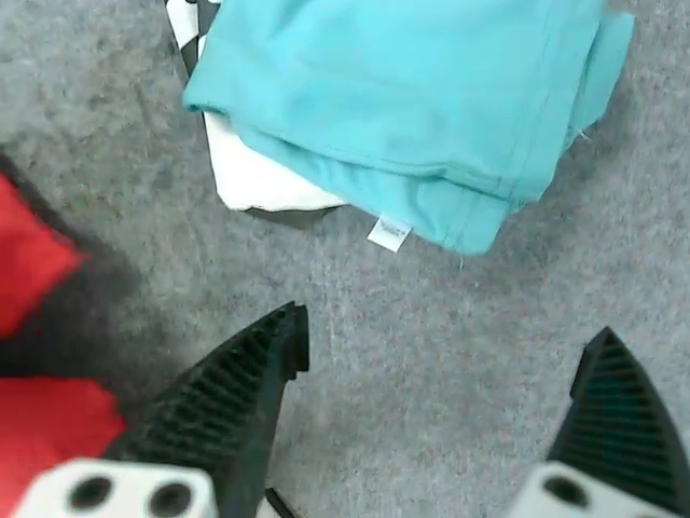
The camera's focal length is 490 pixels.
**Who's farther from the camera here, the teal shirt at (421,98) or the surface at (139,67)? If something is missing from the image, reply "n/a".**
the surface at (139,67)

